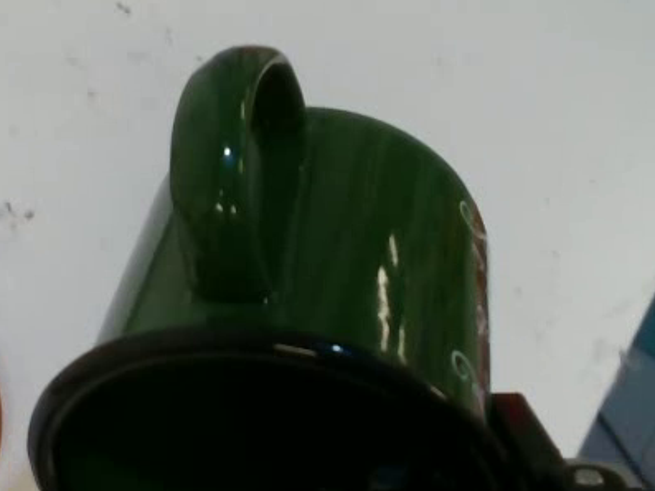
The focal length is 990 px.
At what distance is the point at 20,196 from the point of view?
0.519 metres

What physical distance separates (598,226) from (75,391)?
47.2 cm

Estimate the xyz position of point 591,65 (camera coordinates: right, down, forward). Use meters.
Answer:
(0.164, -0.113, 0.634)

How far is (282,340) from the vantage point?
0.443 feet

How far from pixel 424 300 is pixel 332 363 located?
2.6 cm

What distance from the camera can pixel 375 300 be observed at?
14.9 cm

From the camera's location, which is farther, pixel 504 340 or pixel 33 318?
pixel 504 340

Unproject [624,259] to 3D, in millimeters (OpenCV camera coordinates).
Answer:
(166, 8, 566)

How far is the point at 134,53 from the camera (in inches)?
22.75

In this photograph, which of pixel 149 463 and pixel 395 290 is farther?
pixel 149 463

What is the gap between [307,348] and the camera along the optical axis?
5.34 inches

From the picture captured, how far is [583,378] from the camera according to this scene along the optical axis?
1.724 feet

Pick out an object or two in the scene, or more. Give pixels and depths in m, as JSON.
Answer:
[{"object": "green mug", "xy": [332, 295], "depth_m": 0.146}]

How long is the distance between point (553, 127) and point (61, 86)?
287 mm

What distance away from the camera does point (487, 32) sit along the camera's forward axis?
0.633m

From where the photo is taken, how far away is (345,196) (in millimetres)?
166

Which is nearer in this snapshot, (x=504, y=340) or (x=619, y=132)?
(x=504, y=340)

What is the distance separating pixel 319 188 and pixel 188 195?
3.9 cm
